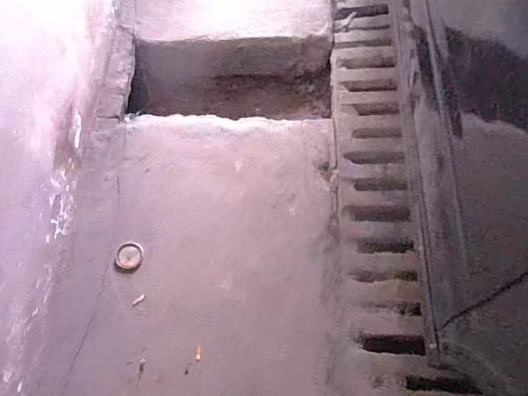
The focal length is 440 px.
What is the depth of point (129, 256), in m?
1.515
